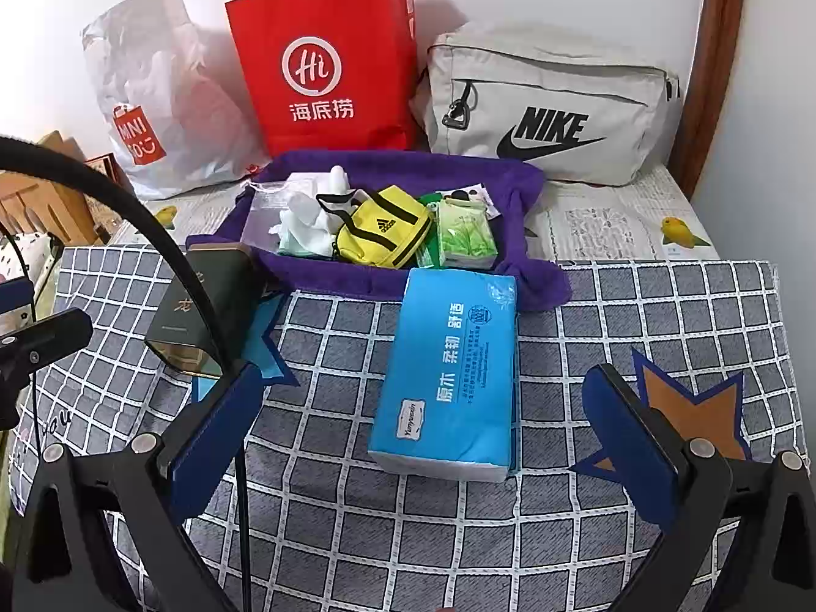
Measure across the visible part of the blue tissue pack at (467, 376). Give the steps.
Physical size ≈ 8.8 cm
Edge pixels: (386, 370), (517, 380)
Size in the image = √((517 - 386)² + (380 - 370)²) = 131 px
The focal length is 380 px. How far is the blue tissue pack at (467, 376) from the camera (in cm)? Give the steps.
Depth = focal length · physical size / size in the image = 380 · 8.8 / 131 = 25.5 cm
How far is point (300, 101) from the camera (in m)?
0.47
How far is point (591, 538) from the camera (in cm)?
18.4
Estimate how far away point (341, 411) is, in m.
0.28
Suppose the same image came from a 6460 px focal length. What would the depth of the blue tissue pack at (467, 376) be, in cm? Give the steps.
Depth = focal length · physical size / size in the image = 6460 · 8.8 / 131 = 434.0 cm
